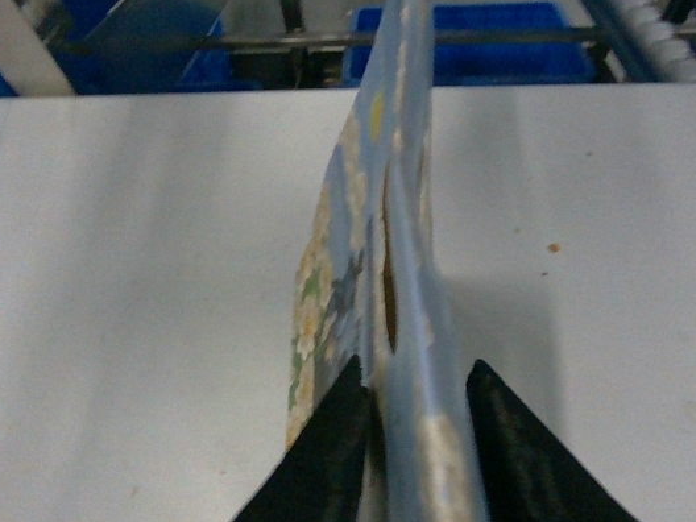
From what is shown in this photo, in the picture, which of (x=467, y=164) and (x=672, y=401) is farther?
(x=467, y=164)

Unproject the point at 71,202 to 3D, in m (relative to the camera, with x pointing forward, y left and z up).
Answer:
(0.288, 0.148, 0.032)

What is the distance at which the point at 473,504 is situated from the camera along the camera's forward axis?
77mm

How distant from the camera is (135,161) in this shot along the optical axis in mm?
298

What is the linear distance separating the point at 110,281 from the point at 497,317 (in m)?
0.182

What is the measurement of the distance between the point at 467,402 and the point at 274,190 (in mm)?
207

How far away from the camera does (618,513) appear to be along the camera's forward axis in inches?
2.50

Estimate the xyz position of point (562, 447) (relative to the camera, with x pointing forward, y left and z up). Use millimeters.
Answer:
(74, -30, -26)

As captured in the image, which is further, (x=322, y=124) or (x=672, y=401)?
(x=322, y=124)

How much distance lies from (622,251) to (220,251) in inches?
7.43

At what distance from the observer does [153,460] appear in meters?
0.210

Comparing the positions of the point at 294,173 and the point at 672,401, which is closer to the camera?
the point at 672,401

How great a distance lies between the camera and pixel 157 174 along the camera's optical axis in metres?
0.291

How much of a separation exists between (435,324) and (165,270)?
0.202 metres

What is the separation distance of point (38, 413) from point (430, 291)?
20.8cm

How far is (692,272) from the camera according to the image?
0.744ft

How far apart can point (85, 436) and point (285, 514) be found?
0.188 m

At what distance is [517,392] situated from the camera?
0.682ft

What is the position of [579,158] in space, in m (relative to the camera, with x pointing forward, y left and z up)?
(0.265, -0.118, 0.052)

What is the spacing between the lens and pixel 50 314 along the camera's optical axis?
9.91 inches

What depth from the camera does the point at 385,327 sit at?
9.5 centimetres
